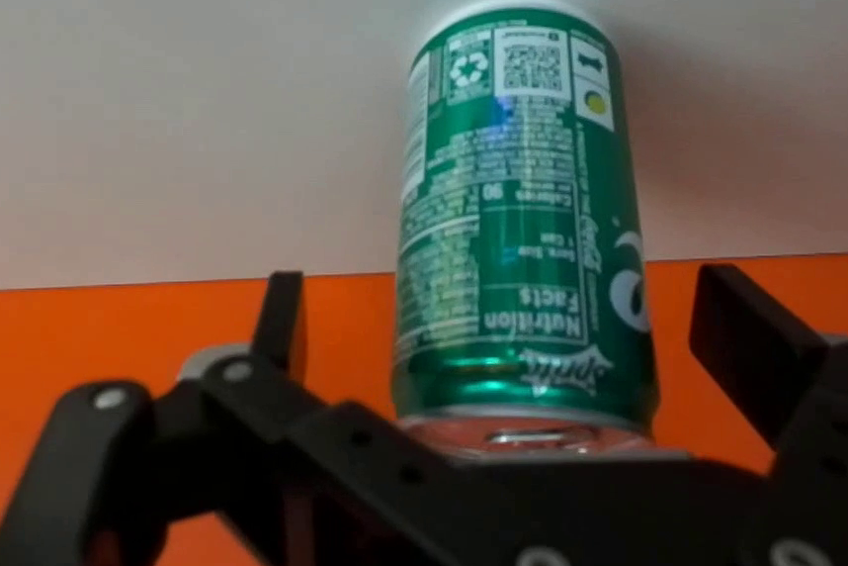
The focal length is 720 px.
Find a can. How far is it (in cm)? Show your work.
Pixel: (515, 213)
Endpoints: (399, 229), (640, 229)
Apparent size = 640 - 399 = 241 px
Real size ≈ 5.5 cm
Distance from the camera = focal length × real size / apparent size = 720 × 5.5 / 241 = 16.4 cm
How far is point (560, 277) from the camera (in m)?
0.15
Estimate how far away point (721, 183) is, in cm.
24.9
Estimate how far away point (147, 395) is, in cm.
11.2
